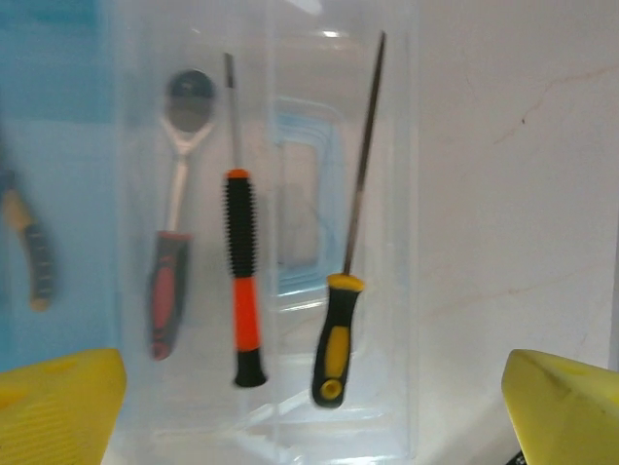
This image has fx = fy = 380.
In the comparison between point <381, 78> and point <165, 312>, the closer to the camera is point <165, 312>.
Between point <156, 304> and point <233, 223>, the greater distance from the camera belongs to point <156, 304>.
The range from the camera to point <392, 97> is 284 mm.
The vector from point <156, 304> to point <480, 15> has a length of 303 mm.
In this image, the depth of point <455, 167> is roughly 293 mm.
